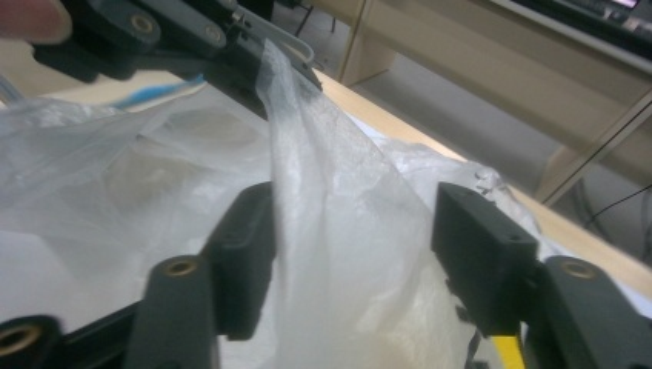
Prompt: Give me the depth of the surface at <442, 89>.
(1) 1.36 metres
(2) 2.30 metres
Response: 2

Prompt: What distance is the surface at <618, 20> from the camera at?
(1) 2.66 metres
(2) 1.23 metres
(3) 1.81 metres
Response: 2

Prompt: what is distance of the surface at <65, 259> to the camera
(1) 0.49 metres
(2) 0.99 metres
(3) 0.24 metres
Response: 3

Prompt: Estimate the camera's range to the surface at <592, 49>.
(1) 0.26 metres
(2) 0.43 metres
(3) 0.72 metres
(4) 1.20 metres
Response: 4

